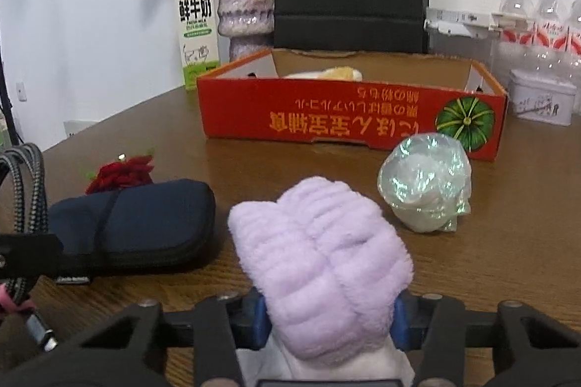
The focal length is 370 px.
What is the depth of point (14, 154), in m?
0.139
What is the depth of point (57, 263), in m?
0.129
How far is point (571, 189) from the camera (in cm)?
30.4
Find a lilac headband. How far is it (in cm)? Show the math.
Position in the image: (325, 262)
Edge pixels: (265, 298), (394, 230)
Size in pixels = √((394 − 265)² + (298 − 230)²) = 146 px
True size ≈ 4.7 cm
Distance = focal length × true size / size in pixels = 370 × 4.7 / 146 = 11.9 cm
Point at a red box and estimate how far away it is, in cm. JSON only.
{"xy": [354, 118], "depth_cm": 36.3}
